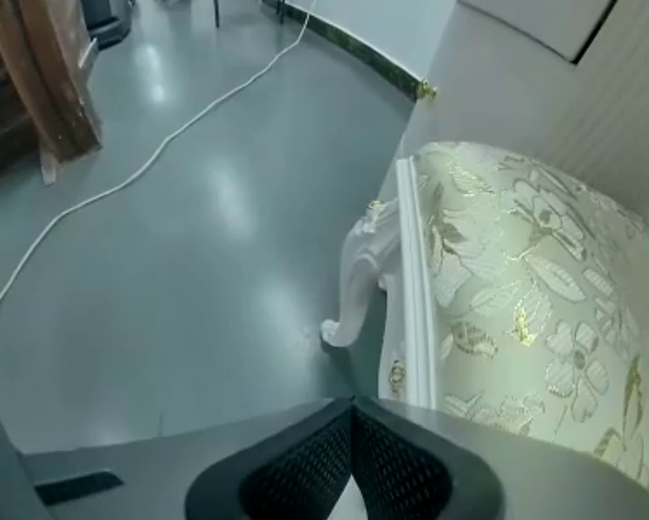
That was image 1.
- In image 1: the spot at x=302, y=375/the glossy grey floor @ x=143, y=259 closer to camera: spot at x=302, y=375
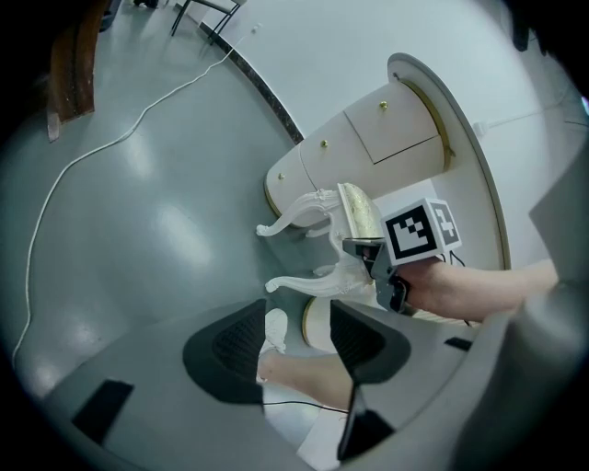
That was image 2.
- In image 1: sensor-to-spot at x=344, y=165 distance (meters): 0.77
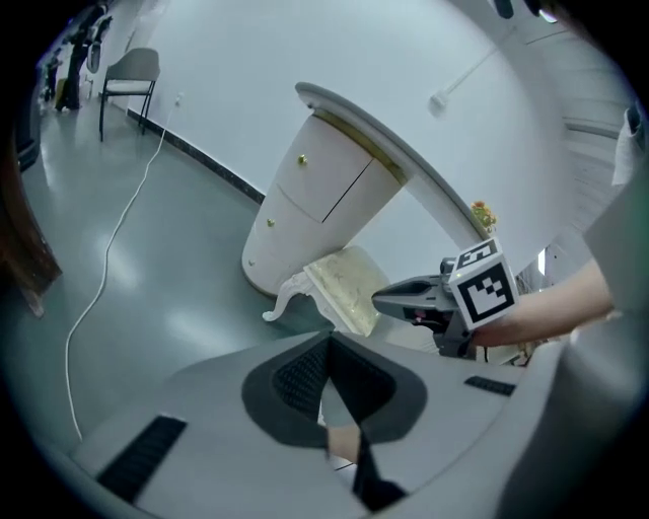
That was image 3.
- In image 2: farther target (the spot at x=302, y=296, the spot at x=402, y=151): spot at x=302, y=296
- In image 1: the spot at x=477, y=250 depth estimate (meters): 0.11
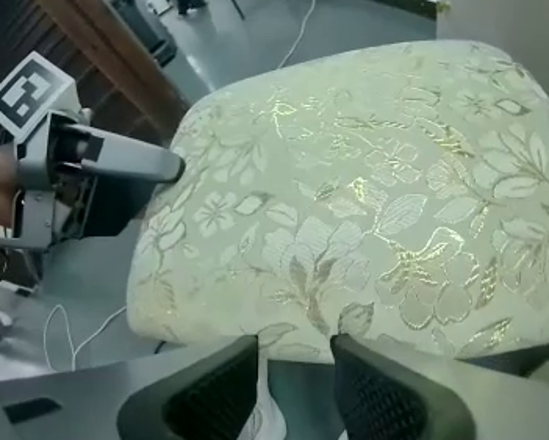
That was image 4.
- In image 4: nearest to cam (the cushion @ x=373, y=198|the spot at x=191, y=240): cushion @ x=373, y=198
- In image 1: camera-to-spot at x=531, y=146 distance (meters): 0.18
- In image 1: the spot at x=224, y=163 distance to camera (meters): 0.75
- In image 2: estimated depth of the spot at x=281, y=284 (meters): 0.47
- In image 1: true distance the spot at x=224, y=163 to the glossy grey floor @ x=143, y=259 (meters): 0.36
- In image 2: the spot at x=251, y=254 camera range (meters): 0.55
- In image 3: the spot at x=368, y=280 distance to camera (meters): 0.57
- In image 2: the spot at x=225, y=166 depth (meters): 0.58
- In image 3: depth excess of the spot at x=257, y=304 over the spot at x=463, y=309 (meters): 0.56
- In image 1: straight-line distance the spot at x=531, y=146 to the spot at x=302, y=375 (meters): 0.47
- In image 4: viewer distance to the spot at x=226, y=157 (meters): 0.16
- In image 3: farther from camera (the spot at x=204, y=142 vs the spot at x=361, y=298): spot at x=204, y=142
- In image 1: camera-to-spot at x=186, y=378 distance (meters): 0.45
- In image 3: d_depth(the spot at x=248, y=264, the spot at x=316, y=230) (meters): 0.19
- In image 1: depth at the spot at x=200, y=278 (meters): 0.57
